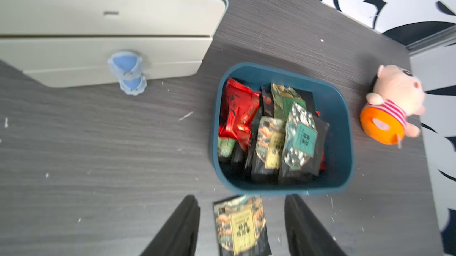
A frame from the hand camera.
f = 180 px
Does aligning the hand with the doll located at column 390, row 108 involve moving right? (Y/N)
Y
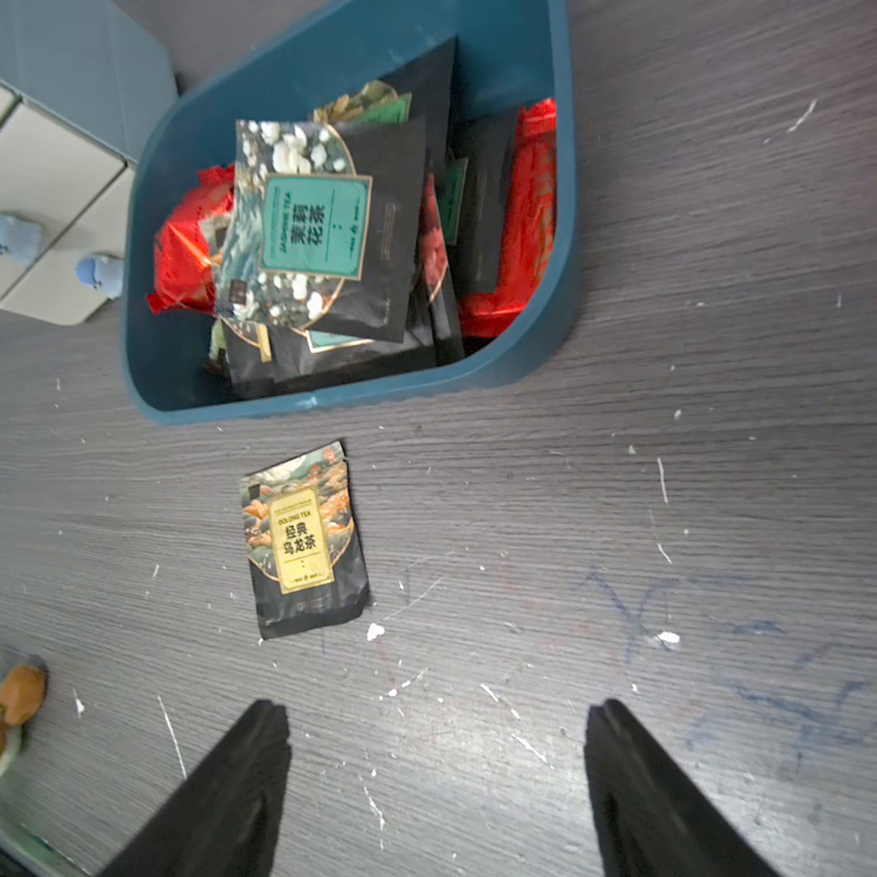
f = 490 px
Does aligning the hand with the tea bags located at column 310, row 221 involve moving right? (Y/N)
N
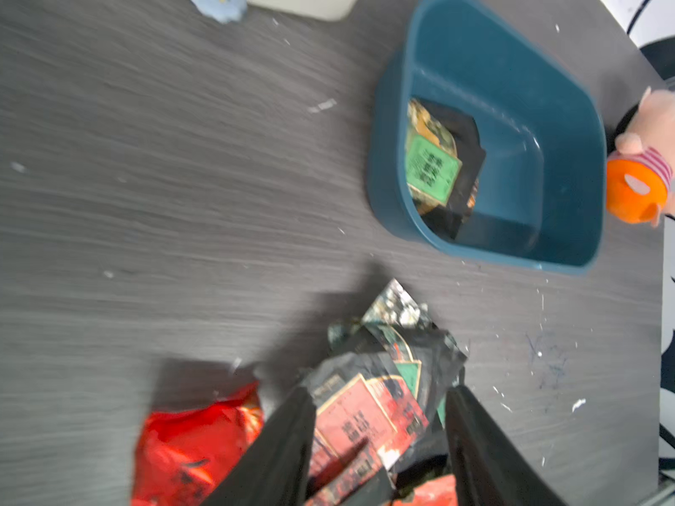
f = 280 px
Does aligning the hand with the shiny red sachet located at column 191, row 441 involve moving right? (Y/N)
N
